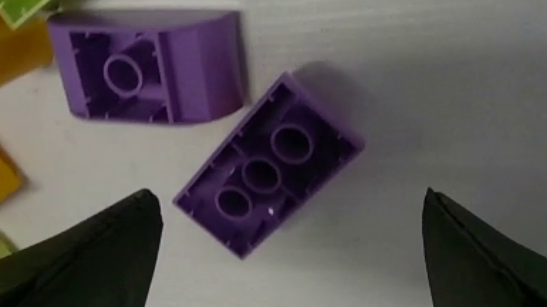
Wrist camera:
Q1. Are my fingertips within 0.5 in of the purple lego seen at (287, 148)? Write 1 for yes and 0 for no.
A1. 0

